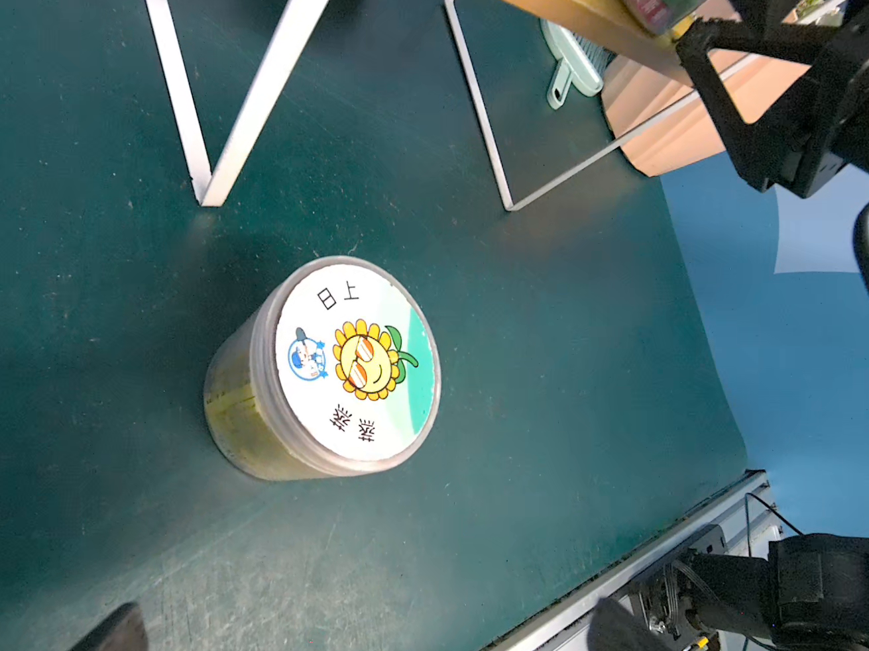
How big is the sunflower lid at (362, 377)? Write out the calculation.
Actual size ≈ 7.2 cm
Edges: (315, 271), (397, 454)
Size in pixels = sqrt((397 - 315)^2 + (454 - 271)^2) = 201 px
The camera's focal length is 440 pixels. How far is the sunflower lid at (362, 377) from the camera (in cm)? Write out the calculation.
Depth = focal length * actual size / size in pixels = 440 * 7.2 / 201 = 15.8 cm
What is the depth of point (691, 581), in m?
0.400
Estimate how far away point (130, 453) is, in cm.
19.3
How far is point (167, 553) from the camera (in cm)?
19.4
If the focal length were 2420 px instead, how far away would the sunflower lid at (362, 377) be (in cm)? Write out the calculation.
Depth = focal length * actual size / size in pixels = 2420 * 7.2 / 201 = 86.7 cm
